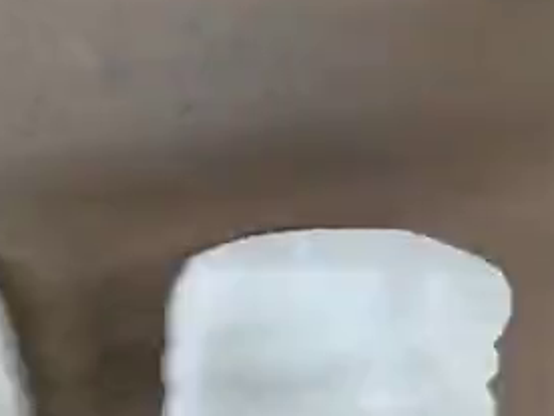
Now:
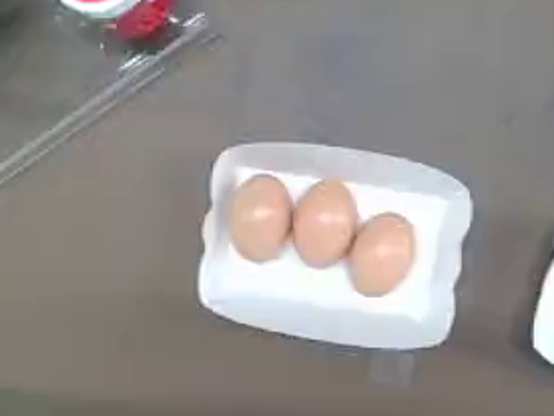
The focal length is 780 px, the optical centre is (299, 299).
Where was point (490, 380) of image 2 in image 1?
out of view
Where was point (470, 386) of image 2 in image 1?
out of view
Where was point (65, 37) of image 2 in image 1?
out of view
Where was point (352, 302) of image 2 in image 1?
out of view
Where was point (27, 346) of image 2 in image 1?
out of view
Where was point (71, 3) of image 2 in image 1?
out of view
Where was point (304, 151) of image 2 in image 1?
out of view
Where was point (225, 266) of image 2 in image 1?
out of view
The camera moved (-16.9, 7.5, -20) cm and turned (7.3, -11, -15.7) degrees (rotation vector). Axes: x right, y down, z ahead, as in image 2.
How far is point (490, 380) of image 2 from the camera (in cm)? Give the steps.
In image 1: out of view, so can't triangulate
Depth by eye ~ 55.8 cm
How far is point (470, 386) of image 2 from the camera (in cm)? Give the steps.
In image 1: out of view, so can't triangulate
Depth by eye ~ 55.9 cm
